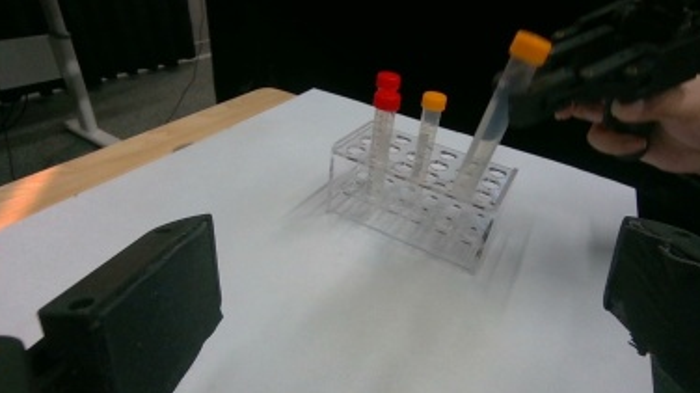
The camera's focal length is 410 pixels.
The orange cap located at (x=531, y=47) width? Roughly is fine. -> 20 mm
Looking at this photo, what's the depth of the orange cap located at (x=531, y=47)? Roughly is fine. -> 225 mm
